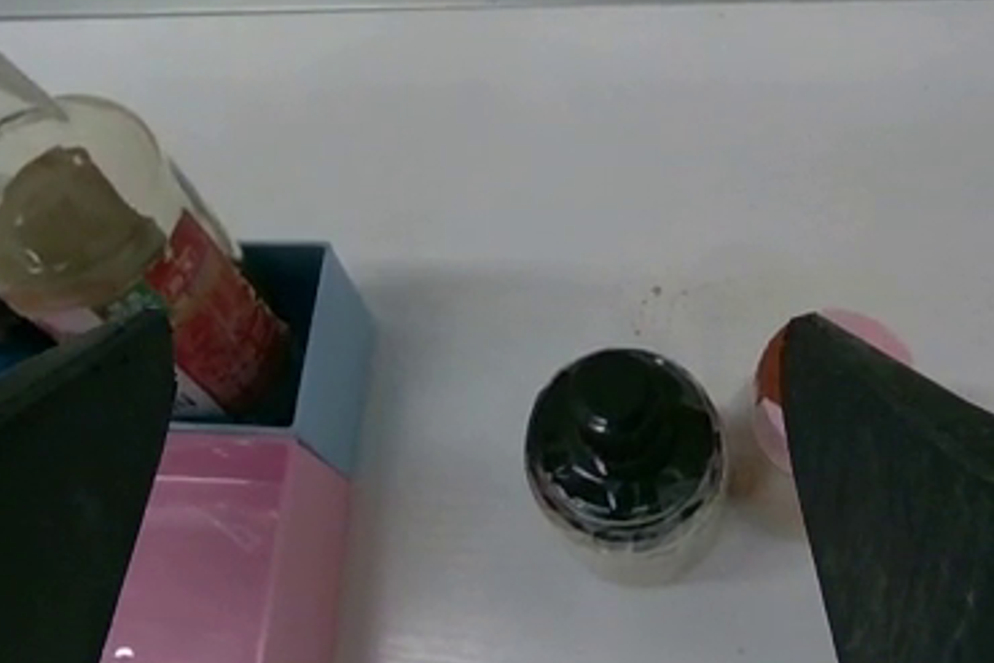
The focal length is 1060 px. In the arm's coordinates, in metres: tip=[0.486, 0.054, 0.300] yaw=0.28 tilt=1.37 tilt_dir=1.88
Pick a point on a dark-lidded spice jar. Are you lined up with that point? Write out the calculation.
Dark-lidded spice jar: at (624, 438)
Spot straight below the gripper: (611, 607)
Gap right in the image: about 0.015 m
Gap up in the image: about 0.026 m
Image right, in the arm's axes = (cos(yaw), sin(yaw)) = (cos(0.28), sin(0.28)) = (0.961, 0.276)
Image up, in the arm's axes = (-sin(yaw), cos(yaw)) = (-0.276, 0.961)
Move = gap right * image right + gap up * image up = 0.015 * (0.961, 0.276) + 0.026 * (-0.276, 0.961) = (0.007, 0.029) m
New position = tip + move = (0.486, 0.054) + (0.007, 0.029) = (0.493, 0.083) m
Distance to move = sqrt(0.007^2 + 0.029^2) = 0.030 m
Lined up (within 0.02 m)? 0.030 >= 0.02, so no
